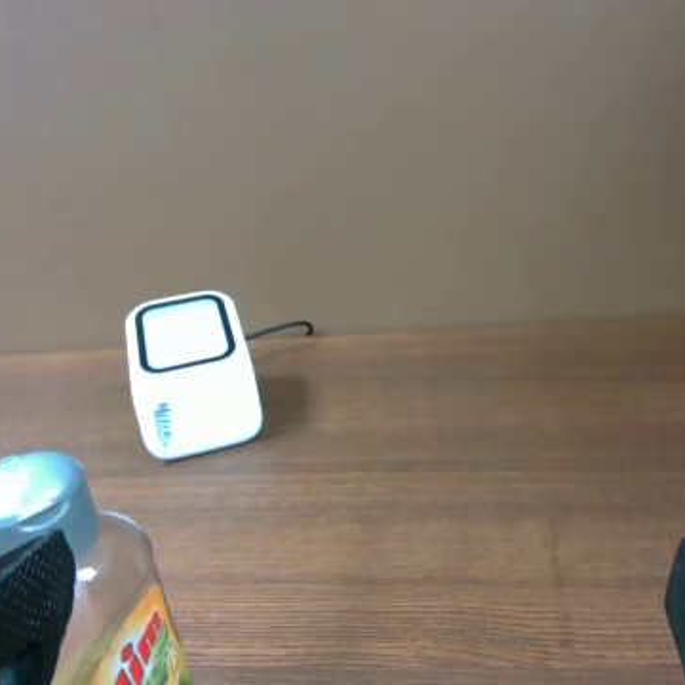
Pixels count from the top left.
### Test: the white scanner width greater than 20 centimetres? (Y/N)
N

